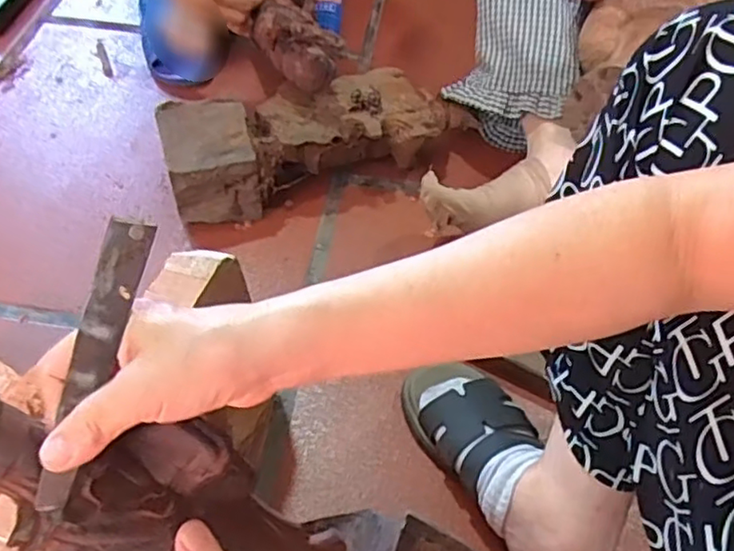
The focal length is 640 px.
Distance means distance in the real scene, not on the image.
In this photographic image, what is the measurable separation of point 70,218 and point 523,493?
601mm

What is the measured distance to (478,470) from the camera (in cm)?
53.7

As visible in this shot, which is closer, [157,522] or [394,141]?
[157,522]

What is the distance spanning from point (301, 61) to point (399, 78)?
6.32 inches

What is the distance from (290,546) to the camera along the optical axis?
381 millimetres

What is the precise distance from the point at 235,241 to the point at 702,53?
541 millimetres

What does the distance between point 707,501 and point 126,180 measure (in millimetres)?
714

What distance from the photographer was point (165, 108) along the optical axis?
749 mm

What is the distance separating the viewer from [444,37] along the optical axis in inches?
39.31

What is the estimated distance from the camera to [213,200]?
0.734 metres

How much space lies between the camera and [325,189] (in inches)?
32.12

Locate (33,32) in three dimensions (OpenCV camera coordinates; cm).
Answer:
(-51.2, -37.3, 98.1)

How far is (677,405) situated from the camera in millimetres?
364

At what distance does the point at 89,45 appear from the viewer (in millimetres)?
958

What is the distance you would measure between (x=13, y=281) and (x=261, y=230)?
0.280m

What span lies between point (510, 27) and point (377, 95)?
18.4 cm

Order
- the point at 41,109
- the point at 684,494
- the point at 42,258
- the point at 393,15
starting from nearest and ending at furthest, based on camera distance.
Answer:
the point at 684,494 < the point at 42,258 < the point at 41,109 < the point at 393,15

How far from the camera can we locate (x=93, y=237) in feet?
2.478

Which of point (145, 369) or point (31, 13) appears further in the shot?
point (31, 13)

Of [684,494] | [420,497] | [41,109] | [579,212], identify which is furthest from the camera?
[41,109]

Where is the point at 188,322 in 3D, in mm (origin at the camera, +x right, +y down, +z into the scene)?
(-81, 21, 289)

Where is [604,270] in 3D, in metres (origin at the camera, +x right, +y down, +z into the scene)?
(0.110, -0.002, 0.297)

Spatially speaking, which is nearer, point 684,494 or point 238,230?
point 684,494
